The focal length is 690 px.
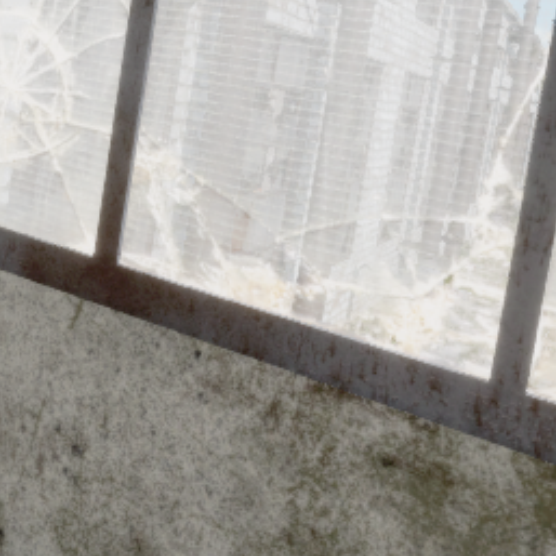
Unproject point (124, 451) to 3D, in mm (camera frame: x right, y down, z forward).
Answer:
(-270, 288, 1330)

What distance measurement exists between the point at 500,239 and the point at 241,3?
27.7 m

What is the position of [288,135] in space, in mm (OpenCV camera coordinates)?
(236, -3078, 14337)

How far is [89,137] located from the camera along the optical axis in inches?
1321

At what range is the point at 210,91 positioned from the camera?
848cm

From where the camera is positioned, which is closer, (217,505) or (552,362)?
(217,505)

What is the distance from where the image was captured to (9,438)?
1.45m

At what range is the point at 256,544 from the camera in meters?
1.24

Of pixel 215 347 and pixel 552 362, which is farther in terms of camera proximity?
pixel 552 362

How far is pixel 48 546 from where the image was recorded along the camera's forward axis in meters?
1.45

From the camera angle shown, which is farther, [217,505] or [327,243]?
[327,243]

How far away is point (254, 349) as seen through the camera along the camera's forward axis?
1176mm

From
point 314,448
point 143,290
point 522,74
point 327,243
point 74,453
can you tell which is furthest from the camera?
point 522,74

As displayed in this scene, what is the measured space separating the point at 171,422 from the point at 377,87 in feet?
55.4

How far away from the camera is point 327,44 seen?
1329 cm

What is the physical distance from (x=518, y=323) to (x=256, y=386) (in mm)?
432

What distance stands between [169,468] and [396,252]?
2119 cm

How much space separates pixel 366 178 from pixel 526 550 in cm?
1716

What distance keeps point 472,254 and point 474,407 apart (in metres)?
30.0

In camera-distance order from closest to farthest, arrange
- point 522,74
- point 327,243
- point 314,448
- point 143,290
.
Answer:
1. point 314,448
2. point 143,290
3. point 327,243
4. point 522,74

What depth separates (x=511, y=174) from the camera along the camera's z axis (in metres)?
36.3

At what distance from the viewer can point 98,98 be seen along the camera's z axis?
109ft

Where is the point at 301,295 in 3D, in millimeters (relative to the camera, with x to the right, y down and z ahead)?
(445, 197, 12893)
